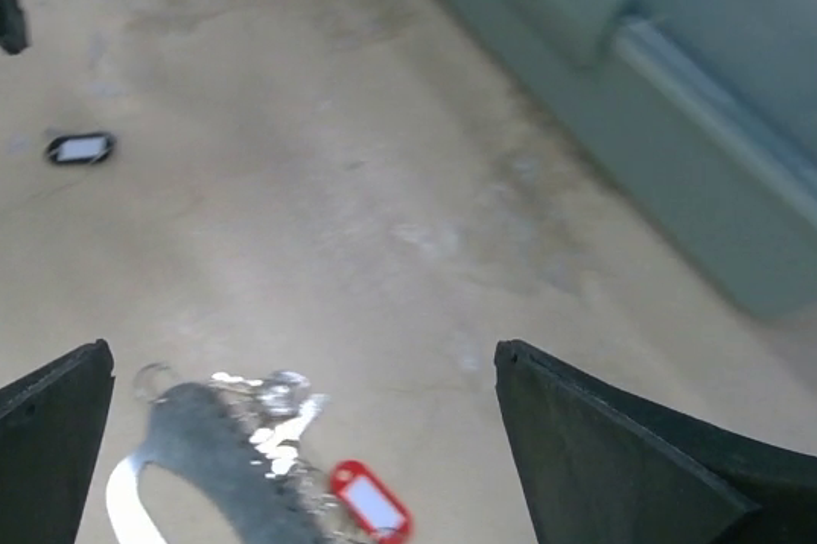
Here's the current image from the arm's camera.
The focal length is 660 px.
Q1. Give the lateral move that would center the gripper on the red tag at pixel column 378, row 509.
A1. 3.6 cm to the right

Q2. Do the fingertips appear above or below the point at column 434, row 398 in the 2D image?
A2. above

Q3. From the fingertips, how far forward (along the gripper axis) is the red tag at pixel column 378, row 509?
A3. 3.9 cm

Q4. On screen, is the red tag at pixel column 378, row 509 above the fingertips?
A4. no

